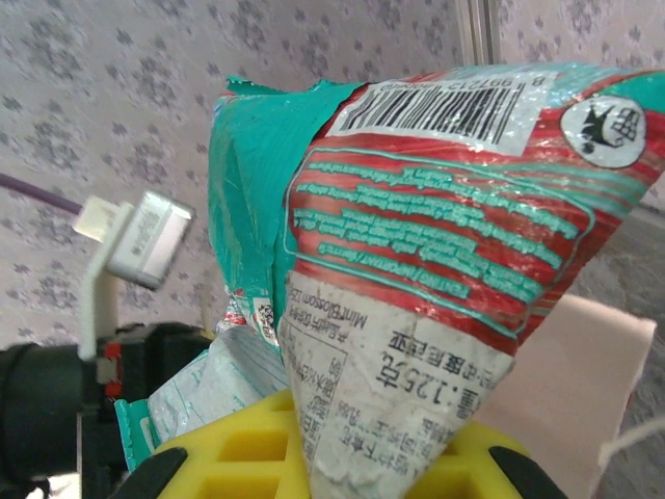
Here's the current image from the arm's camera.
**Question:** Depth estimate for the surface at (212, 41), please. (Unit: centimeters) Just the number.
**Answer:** 42.1

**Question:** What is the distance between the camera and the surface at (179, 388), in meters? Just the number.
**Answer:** 0.123

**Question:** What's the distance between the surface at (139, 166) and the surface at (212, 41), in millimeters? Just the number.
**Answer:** 155

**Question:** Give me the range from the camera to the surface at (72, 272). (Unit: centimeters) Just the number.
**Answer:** 46.4

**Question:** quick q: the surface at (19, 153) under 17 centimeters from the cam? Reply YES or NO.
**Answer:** NO.

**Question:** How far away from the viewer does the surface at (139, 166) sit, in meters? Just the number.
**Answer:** 0.444

